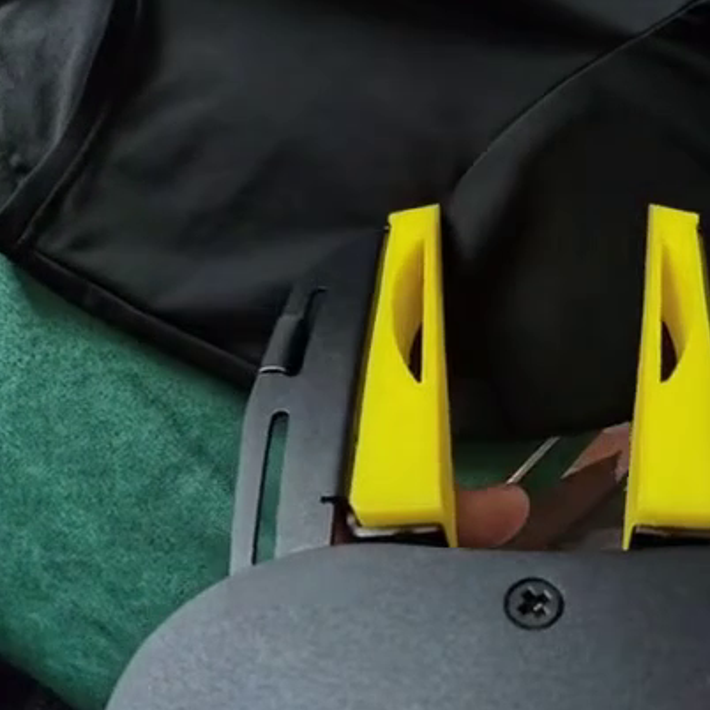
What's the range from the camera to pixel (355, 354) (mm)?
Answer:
92 mm
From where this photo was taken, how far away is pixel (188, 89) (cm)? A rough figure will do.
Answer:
20 cm
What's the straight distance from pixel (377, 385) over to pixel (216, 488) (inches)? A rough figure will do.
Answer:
6 in
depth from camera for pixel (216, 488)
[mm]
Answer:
214 mm
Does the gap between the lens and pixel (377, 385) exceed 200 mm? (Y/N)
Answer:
N
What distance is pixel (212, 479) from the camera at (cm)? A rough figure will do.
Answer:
21 cm
